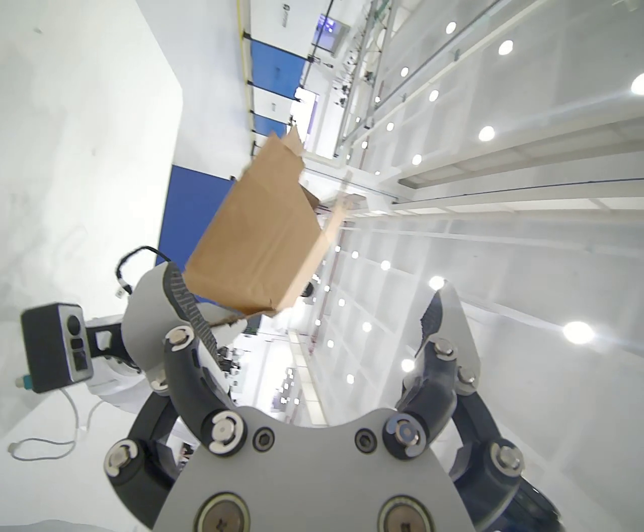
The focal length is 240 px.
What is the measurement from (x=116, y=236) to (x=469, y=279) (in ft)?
16.773

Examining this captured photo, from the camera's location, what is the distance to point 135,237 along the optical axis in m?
0.506

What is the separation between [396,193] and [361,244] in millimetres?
2068

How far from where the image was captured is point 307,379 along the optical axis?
24.484 ft

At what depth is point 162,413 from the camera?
0.078 m

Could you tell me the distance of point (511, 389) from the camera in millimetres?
3320

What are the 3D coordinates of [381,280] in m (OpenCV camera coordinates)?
(1.814, 0.206, 6.467)

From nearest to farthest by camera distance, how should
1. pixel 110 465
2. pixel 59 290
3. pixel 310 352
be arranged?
1. pixel 110 465
2. pixel 59 290
3. pixel 310 352

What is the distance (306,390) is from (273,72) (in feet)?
25.503

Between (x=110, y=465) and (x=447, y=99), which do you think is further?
(x=447, y=99)

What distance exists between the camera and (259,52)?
11.963 feet

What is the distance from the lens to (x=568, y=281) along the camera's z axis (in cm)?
299.7

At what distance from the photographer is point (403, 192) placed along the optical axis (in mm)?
5881

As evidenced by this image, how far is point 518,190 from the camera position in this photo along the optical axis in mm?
3232

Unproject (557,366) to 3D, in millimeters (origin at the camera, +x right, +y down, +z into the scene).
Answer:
(3125, 1197, 2850)

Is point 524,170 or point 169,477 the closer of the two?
point 169,477

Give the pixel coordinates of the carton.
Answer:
(257, 236)

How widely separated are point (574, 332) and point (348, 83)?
6851mm
